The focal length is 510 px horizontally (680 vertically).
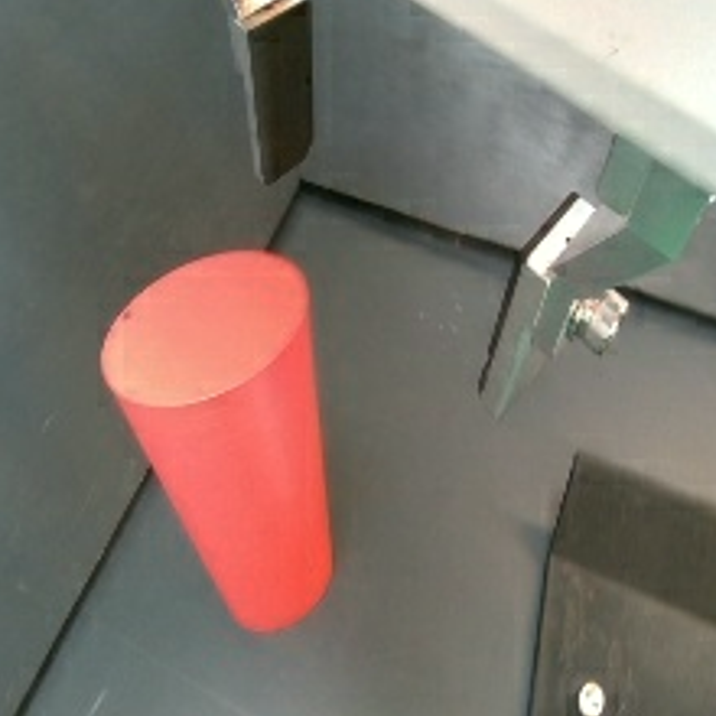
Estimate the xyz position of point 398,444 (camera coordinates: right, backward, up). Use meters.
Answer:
(0.023, -0.288, -0.036)

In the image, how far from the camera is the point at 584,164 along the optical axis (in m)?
0.327

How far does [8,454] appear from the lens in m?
0.227

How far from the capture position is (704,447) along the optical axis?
28.5cm

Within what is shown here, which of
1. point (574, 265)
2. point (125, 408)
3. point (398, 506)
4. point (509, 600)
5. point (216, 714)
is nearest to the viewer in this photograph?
point (574, 265)

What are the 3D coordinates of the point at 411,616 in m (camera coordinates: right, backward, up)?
(0.026, -0.245, -0.093)

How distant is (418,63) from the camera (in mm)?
348

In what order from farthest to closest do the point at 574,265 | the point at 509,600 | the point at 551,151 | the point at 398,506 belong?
the point at 551,151
the point at 398,506
the point at 509,600
the point at 574,265

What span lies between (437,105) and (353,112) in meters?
0.060

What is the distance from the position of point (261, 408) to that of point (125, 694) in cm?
16.5

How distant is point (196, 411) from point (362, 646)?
154 millimetres

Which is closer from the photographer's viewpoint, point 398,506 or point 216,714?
point 216,714

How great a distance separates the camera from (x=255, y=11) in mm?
112

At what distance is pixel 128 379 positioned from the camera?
12.4cm

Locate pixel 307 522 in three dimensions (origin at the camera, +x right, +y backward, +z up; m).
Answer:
(-0.019, -0.192, -0.047)

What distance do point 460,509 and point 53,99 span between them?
266mm

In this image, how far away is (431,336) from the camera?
12.69 inches

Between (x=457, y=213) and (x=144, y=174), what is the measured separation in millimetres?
201

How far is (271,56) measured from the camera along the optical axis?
114 mm

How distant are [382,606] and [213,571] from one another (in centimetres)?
8.9

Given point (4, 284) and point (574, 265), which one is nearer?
point (574, 265)

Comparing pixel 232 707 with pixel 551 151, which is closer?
pixel 232 707

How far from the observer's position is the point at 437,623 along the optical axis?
24.3cm
